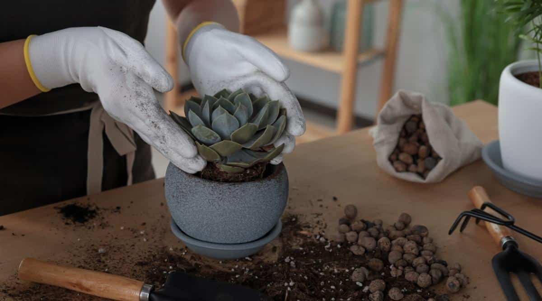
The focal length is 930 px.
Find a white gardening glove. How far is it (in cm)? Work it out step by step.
Pixel: (115, 84)
Endpoints: (45, 33), (205, 162)
Size in pixels = sqrt((205 - 45)**2 + (162 - 33)**2) = 206 px
Real size ~ 20.9 cm
Distance = focal length * real size / size in pixels = 930 * 20.9 / 206 = 94.4 cm
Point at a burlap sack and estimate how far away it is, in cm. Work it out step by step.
Pixel: (436, 129)
Endpoints: (378, 118), (479, 155)
Size in pixels = sqrt((479 - 378)**2 + (155 - 118)**2) = 108 px
Real size ~ 13.6 cm
Distance = focal length * real size / size in pixels = 930 * 13.6 / 108 = 117.1 cm
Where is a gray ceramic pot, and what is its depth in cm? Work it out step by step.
Pixel: (226, 205)
Endpoints: (168, 205), (285, 205)
Size in pixels = 285 - 168 = 117 px
Real size ~ 11.9 cm
Distance = focal length * real size / size in pixels = 930 * 11.9 / 117 = 94.6 cm
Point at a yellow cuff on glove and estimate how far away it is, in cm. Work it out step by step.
Pixel: (30, 66)
Endpoints: (25, 40), (41, 91)
Size in pixels = sqrt((41 - 25)**2 + (91 - 40)**2) = 53 px
Real size ~ 5.7 cm
Distance = focal length * real size / size in pixels = 930 * 5.7 / 53 = 100.0 cm
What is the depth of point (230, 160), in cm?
93.5
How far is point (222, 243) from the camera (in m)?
0.964
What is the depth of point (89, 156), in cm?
117.7
